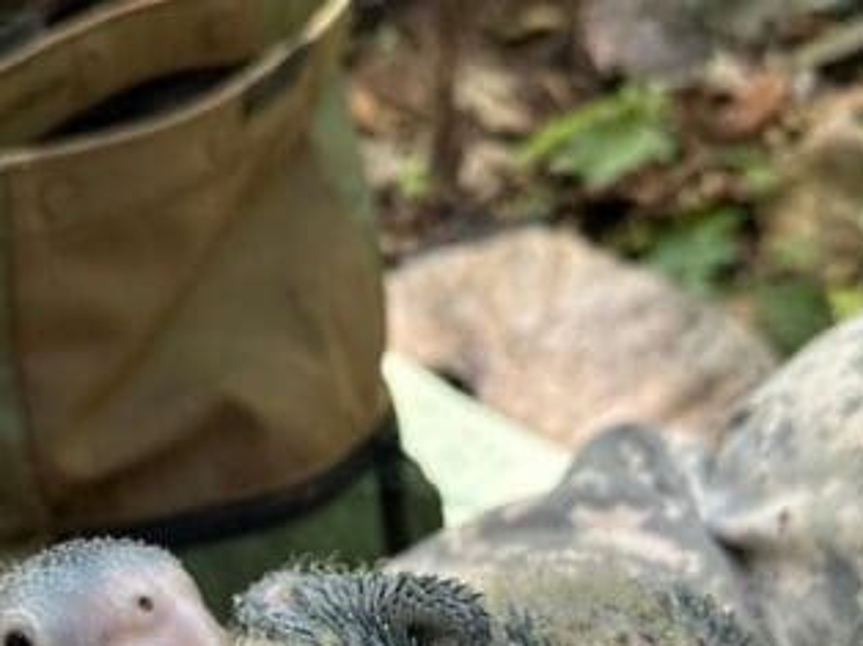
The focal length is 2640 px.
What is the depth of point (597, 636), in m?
0.576
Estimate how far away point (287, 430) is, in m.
0.719
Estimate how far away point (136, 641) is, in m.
0.479
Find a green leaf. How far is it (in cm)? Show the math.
Location: (608, 138)
Opposite edges: (526, 160), (671, 119)
Size in the image = sqrt((671 - 526)^2 + (160 - 119)^2) = 151 px
Real size: about 7.5 cm
Distance from the camera = focal length * real size / size in the image = 2640 * 7.5 / 151 = 131.1 cm
